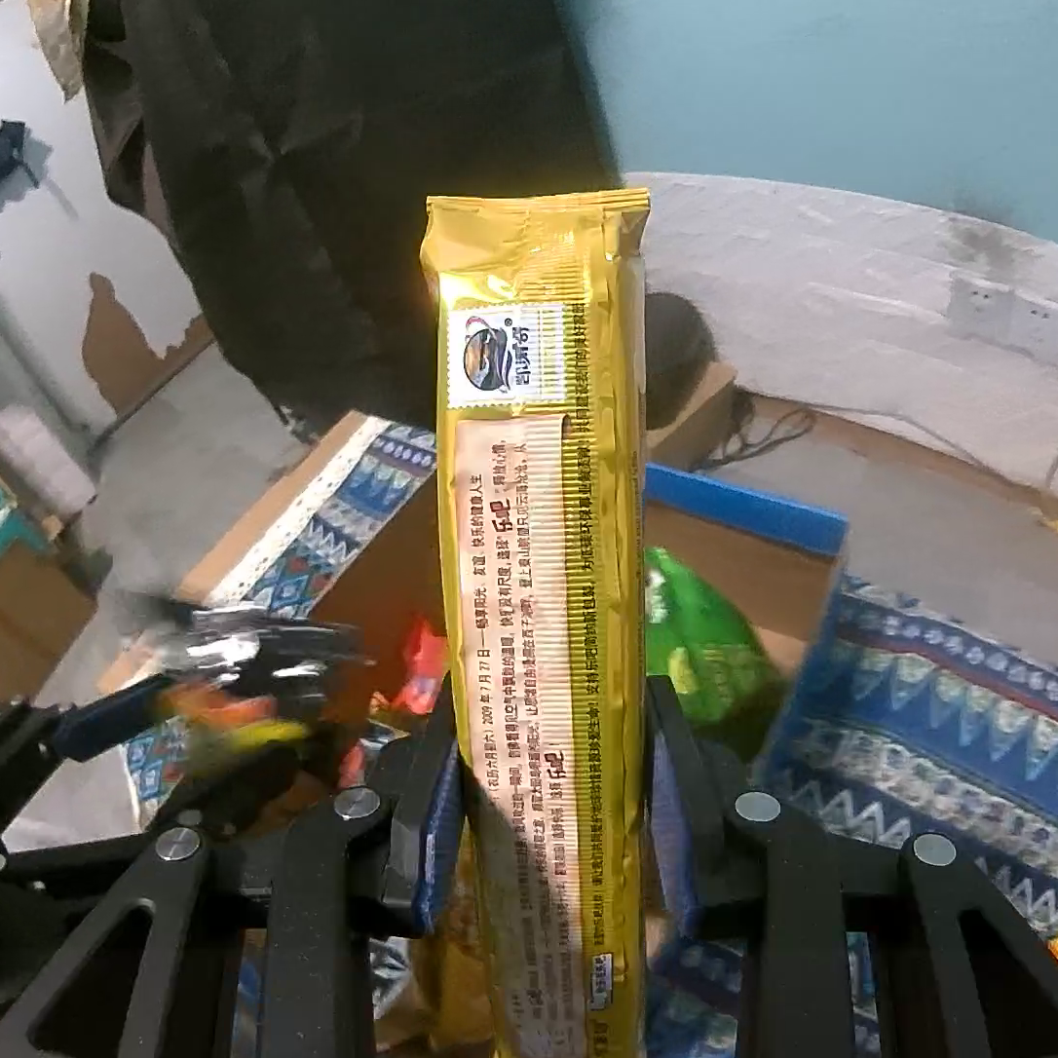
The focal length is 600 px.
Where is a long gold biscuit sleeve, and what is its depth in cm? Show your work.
Location: (545, 595)
Endpoints: (450, 651), (643, 652)
Apparent size = √((643 − 450)² + (652 − 651)²) = 193 px
Physical size ≈ 3.0 cm
Depth = focal length × physical size ÷ apparent size = 600 × 3.0 ÷ 193 = 9.3 cm
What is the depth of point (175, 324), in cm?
197.6
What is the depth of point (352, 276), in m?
0.57
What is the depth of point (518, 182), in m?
0.67
